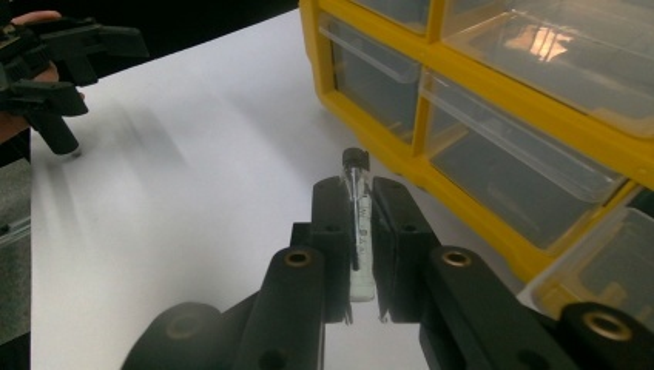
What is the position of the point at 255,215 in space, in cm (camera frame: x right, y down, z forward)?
(-5.9, 2.4, 28.0)

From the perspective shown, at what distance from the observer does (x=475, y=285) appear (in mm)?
61

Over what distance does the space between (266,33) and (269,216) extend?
337mm

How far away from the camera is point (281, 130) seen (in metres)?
0.348

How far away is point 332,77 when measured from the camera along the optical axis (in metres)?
0.333

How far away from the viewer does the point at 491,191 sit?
22.1 centimetres

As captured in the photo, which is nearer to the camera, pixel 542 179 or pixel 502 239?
pixel 542 179

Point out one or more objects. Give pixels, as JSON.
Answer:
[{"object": "small clear vial", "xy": [357, 208]}]

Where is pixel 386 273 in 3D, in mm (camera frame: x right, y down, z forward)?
(15, 21, 81)

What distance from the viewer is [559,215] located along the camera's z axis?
0.180m

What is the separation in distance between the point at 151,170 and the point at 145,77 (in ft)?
0.621

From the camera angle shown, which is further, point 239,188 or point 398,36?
point 239,188

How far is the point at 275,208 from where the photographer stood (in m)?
0.282

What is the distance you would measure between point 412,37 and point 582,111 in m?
0.103

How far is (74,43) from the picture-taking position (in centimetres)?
29.6

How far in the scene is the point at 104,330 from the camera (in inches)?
9.02

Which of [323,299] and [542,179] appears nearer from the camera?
[323,299]

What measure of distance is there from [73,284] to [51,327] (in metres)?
0.032
